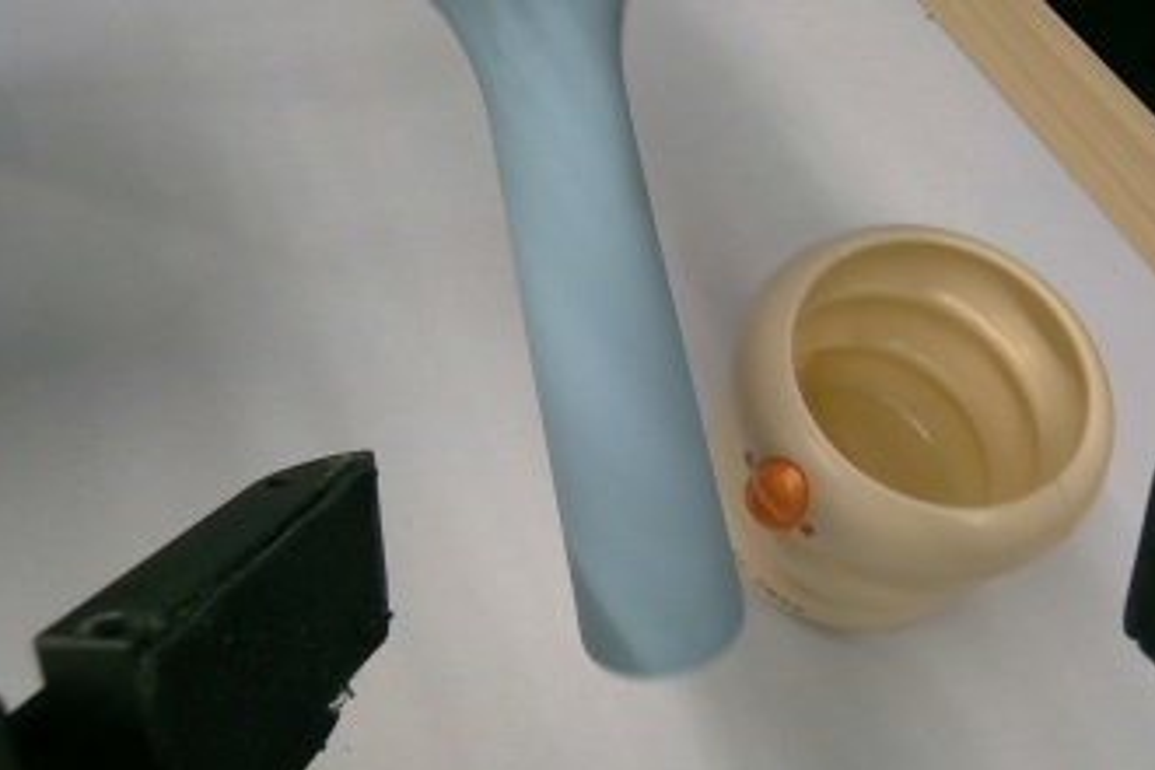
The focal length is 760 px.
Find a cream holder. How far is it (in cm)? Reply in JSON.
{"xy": [911, 425], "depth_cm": 24.1}
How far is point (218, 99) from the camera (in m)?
0.33
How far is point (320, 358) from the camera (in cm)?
28.7
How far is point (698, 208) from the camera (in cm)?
33.2
